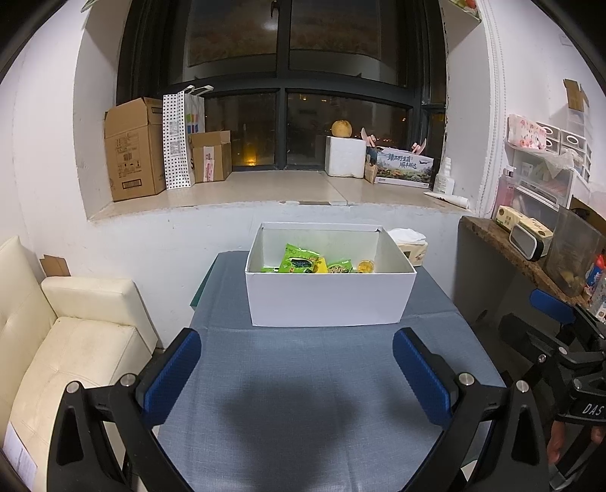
Checking point (413,181) against point (130,232), the one with less depth is point (130,232).
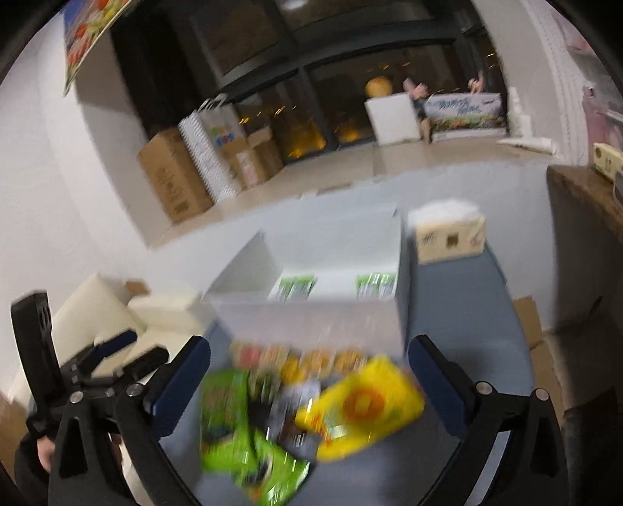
Checking point (328,278) against point (352,405), the one with less depth is point (352,405).
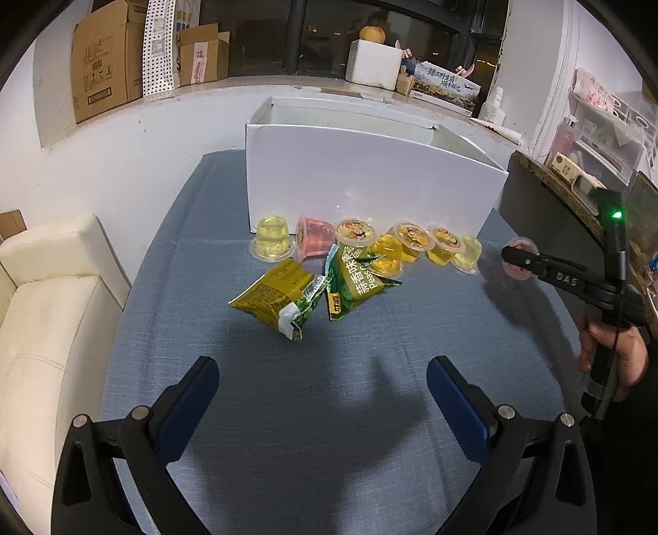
Checking point (338,82) against point (251,359), the one with less depth is point (251,359).
